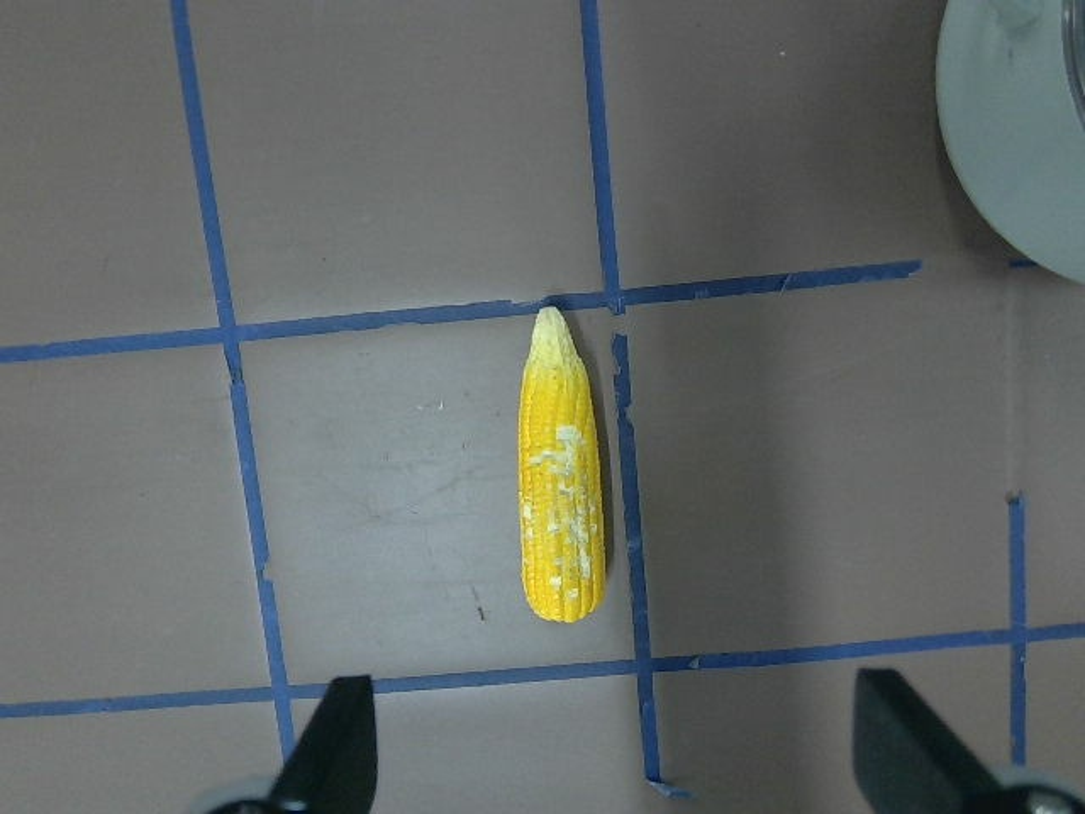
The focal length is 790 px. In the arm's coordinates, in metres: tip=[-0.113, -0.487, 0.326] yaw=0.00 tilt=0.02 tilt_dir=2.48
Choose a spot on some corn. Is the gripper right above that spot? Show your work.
Corn: pixel (560, 448)
Where the gripper would land: (582, 463)
Error right in the image ≈ -0.012 m
Error up in the image ≈ 0.009 m
Image right, in the arm's axes = (cos(yaw), sin(yaw)) = (cos(0.00), sin(0.00)) = (1.000, 0.000)
Image up, in the arm's axes = (-sin(yaw), cos(yaw)) = (0.000, 1.000)
Move = error right × image right + error up × image up = -0.012 × (1.000, 0.000) + 0.009 × (0.000, 1.000) = (-0.012, 0.009) m
Goal = tip + move = (-0.113, -0.487) + (-0.012, 0.009) = (-0.125, -0.478) m
Length of the move = √((-0.012)² + 0.009²) = 0.015 m
Lined up (within 0.02 m)? 0.015 < 0.02, so yes
